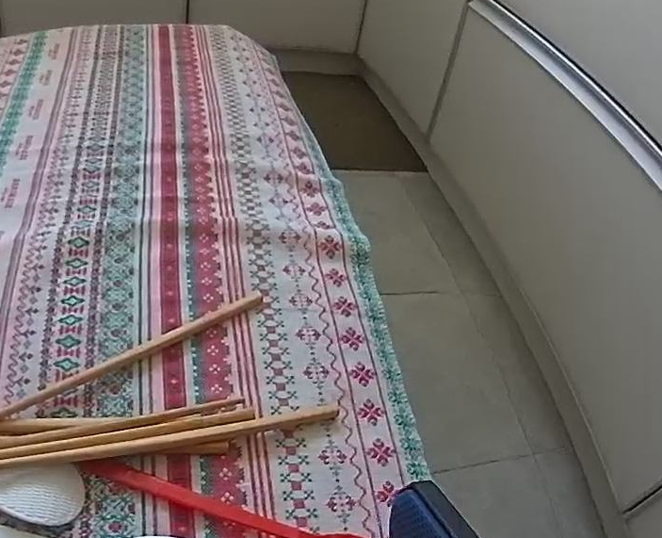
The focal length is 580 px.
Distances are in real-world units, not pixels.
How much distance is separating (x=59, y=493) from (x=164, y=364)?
110mm

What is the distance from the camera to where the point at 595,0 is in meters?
0.63

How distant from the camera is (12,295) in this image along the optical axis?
35.9 cm

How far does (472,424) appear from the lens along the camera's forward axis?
779 mm

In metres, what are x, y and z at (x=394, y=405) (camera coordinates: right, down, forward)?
(0.044, 0.088, 0.378)

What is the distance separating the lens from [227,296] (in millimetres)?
407

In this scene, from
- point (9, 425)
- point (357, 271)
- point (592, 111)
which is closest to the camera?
point (9, 425)

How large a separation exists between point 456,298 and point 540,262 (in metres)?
0.17

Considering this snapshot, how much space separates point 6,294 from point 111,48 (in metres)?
0.41

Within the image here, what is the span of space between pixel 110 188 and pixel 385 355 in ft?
0.88

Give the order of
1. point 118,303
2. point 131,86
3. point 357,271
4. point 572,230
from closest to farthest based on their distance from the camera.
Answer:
point 118,303
point 357,271
point 131,86
point 572,230

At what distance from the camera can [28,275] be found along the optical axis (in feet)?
1.22

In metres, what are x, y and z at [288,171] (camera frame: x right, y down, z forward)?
(-0.037, -0.088, 0.525)

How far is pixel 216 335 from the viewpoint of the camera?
38.2 centimetres

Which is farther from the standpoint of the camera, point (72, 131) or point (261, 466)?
point (72, 131)

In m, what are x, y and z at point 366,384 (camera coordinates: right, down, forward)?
(0.025, 0.076, 0.383)

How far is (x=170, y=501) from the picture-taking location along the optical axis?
29.3 cm

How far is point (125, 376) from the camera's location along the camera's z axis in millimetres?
341

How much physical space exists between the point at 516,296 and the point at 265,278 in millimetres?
594

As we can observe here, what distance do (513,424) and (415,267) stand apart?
1.018 ft

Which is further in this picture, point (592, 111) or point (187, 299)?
point (592, 111)

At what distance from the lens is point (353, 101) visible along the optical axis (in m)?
1.34

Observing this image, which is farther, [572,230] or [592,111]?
[572,230]
